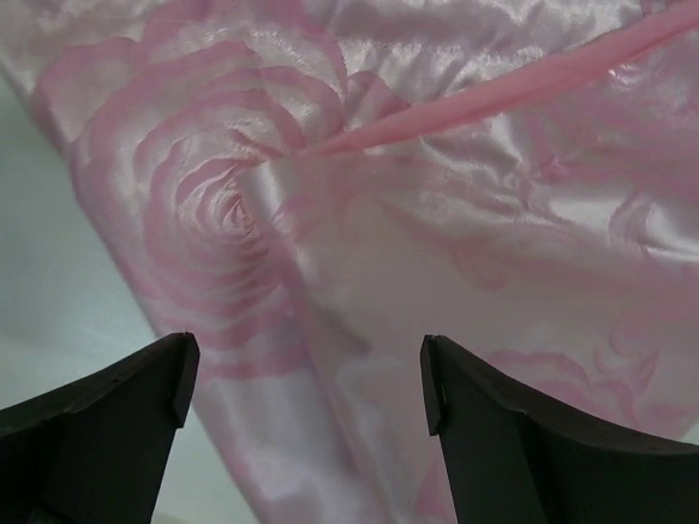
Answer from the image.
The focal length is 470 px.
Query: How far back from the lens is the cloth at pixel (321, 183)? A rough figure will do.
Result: 191 millimetres.
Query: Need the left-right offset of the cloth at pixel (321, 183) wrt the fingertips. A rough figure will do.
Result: Right by 4 millimetres.
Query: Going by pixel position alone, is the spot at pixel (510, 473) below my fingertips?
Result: Yes.
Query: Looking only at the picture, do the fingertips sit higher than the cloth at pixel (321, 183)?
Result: No.
